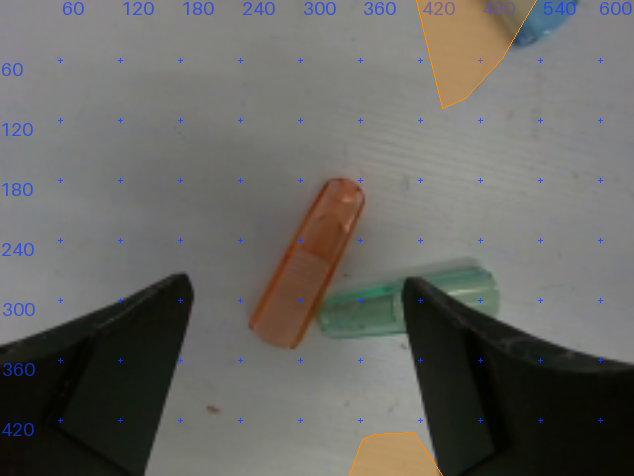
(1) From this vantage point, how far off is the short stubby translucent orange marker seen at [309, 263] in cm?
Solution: 17.8
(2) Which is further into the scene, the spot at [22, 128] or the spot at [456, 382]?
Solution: spot at [22, 128]
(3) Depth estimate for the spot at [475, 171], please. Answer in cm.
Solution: 18.0
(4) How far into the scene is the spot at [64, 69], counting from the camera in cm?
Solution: 17.9
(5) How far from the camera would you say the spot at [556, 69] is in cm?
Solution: 17.1
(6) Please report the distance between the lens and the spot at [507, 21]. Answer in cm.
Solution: 16.1
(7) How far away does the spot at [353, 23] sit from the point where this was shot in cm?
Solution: 17.1
